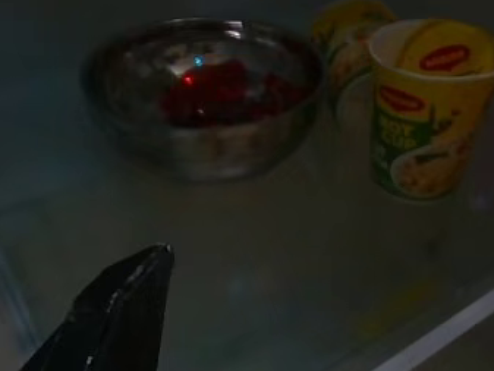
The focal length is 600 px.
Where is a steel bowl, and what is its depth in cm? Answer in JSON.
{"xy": [129, 74], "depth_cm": 44.5}
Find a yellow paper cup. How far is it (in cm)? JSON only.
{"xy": [425, 115], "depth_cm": 38.9}
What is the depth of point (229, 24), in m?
0.496
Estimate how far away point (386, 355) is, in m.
0.363
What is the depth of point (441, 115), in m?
0.387
